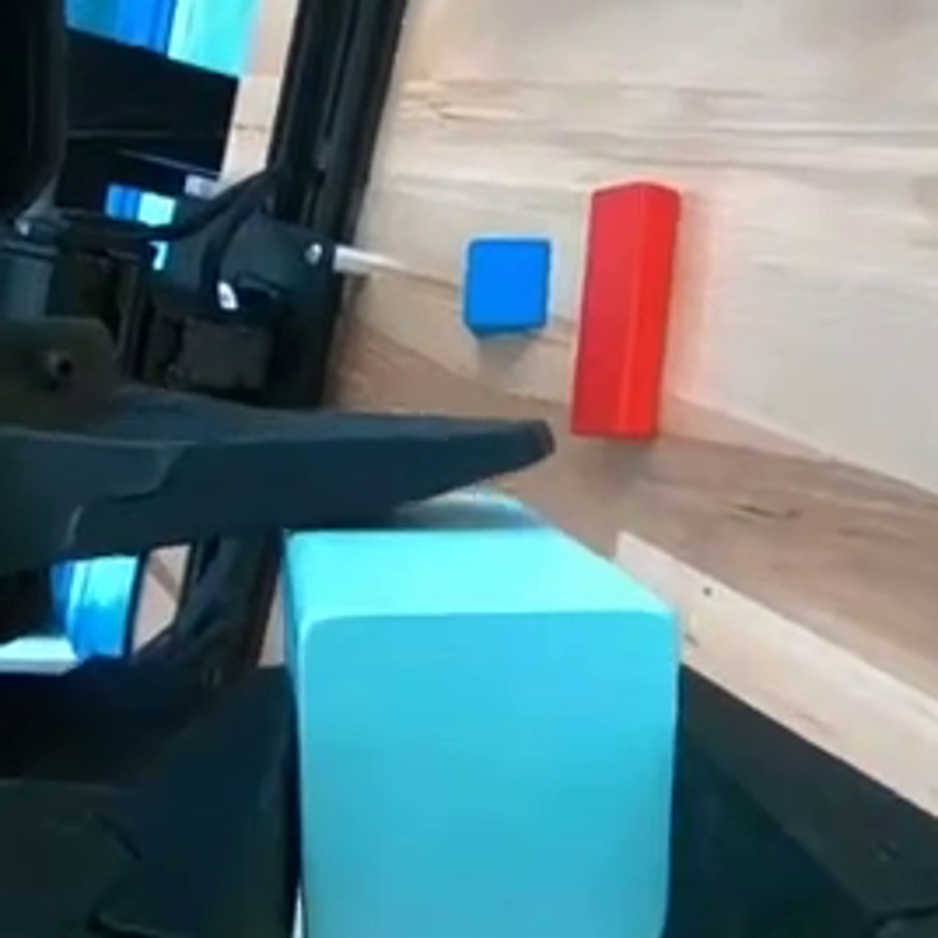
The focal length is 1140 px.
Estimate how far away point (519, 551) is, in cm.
11.5
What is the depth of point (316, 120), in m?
0.553
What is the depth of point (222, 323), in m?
0.528
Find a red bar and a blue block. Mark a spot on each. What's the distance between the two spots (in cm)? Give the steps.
Red bar: at (635, 211), depth ≈ 34.2 cm
Blue block: at (481, 642), depth ≈ 9.0 cm
Difference in the image plane ≈ 12.7 cm
Depth difference = 34.2 - 9.0 = 25.2 cm
Total distance = √(difference in the image plane² + depth difference²) = √(12.7² + 25.2²) = 28.2 cm
